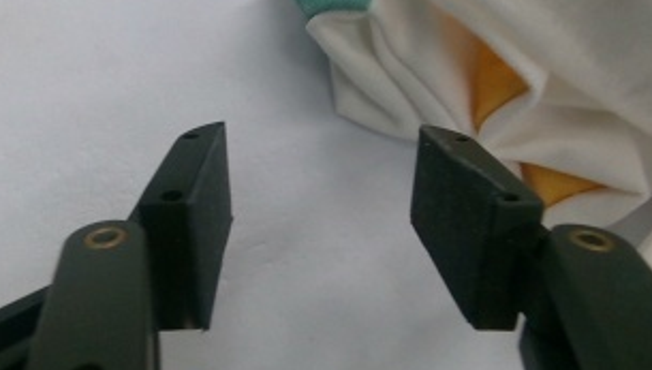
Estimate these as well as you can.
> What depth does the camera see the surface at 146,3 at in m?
0.171 m
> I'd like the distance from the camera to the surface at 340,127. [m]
0.163 m
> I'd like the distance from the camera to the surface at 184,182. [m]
0.082 m
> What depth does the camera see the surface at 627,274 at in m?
0.069 m
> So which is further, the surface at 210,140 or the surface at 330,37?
the surface at 330,37
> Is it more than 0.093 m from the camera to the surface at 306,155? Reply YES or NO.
YES
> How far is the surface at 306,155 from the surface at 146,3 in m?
0.087 m
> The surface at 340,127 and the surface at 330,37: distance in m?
0.035 m
